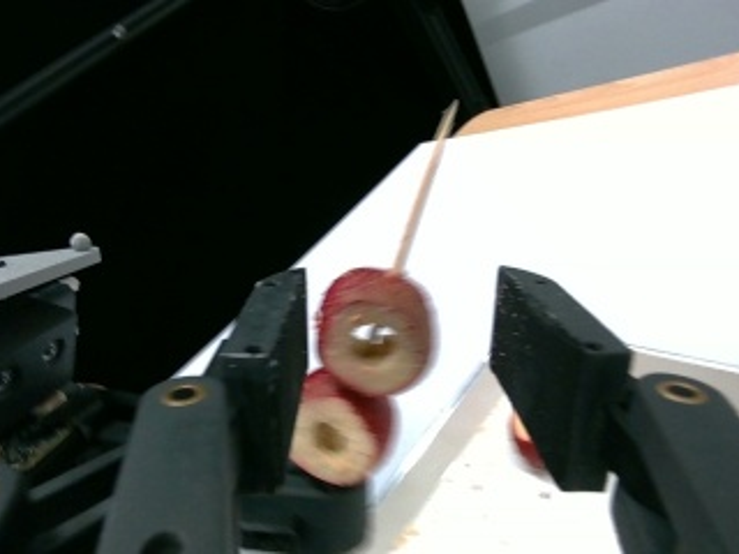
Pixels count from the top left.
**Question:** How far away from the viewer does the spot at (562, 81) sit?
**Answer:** 1.63 m

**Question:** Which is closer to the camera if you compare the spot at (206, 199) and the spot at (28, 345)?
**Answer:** The spot at (28, 345)

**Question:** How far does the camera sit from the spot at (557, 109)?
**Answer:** 0.51 m

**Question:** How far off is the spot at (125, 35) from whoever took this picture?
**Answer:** 1.20 m

